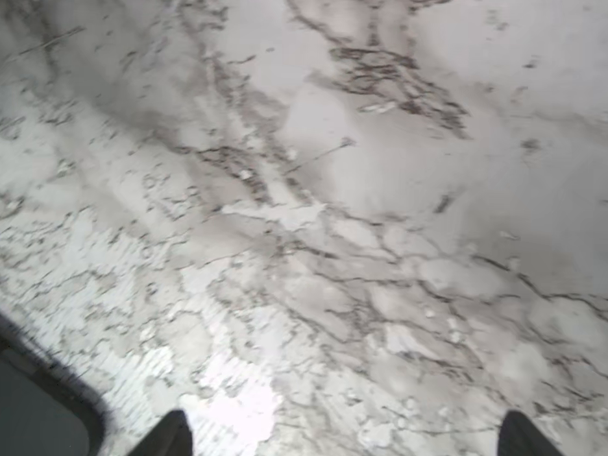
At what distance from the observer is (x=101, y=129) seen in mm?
220

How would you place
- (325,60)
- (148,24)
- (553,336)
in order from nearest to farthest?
(553,336) → (325,60) → (148,24)

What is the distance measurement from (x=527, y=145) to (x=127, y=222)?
184 millimetres

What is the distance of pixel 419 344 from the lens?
0.597 ft

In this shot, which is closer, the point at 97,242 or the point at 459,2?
the point at 459,2

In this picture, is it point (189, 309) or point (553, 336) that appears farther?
point (189, 309)

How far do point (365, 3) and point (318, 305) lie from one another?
12.8 centimetres

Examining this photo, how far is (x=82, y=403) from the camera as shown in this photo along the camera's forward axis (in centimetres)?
21.9

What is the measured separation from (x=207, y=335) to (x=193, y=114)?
3.77 inches

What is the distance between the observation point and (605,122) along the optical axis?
0.532ft

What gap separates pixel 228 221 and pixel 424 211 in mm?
88

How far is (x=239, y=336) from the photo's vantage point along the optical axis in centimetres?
20.2

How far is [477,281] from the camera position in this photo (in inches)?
6.92

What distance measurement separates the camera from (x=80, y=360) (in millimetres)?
223

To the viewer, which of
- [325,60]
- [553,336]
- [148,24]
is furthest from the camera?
[148,24]

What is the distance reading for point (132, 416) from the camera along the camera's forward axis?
21.6cm

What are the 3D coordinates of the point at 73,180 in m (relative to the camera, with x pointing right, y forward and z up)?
(-0.111, 0.224, 0.023)

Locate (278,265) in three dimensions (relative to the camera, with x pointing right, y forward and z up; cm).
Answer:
(-1.1, 19.8, -1.5)

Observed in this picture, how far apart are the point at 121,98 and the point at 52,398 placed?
133 millimetres

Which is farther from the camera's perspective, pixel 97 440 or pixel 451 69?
pixel 97 440

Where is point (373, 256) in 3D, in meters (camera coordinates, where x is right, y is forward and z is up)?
(0.030, 0.187, -0.011)

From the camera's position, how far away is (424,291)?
181 mm

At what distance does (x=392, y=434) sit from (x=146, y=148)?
0.16m
